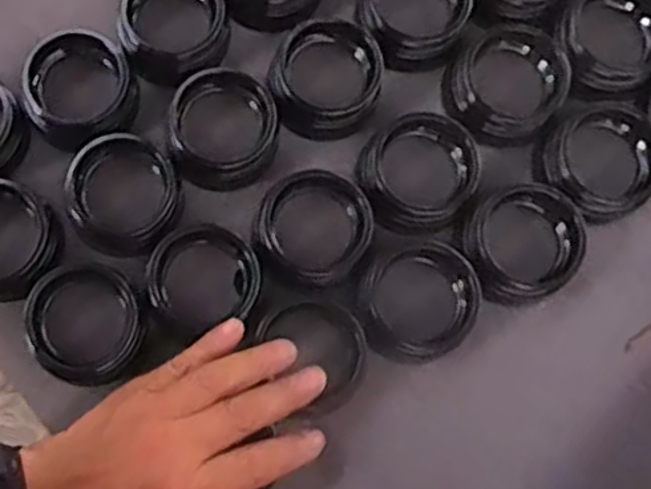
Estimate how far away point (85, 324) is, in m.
0.438
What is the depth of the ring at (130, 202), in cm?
46.5
